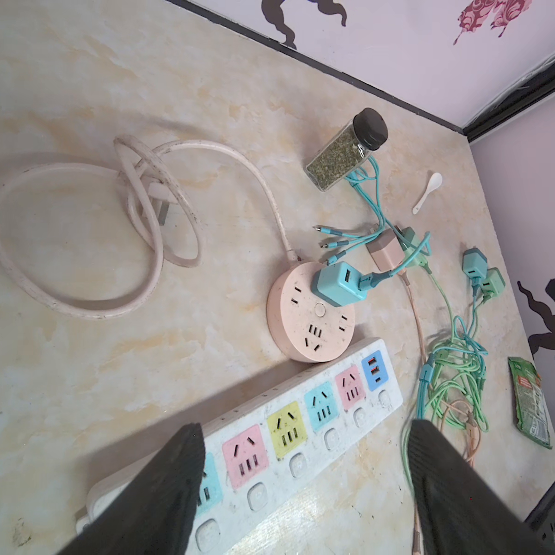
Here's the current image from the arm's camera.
Which side edge of the image does the power strip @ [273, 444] manage to be nearer to than the spice jar, right or left? left
When swapping the spice jar and the power strip, which object travels toward the right of the frame: the power strip or the spice jar? the power strip
In pixel coordinates where y counts downward from the top row, which of the power strip or the spice jar has the larger y value? the power strip
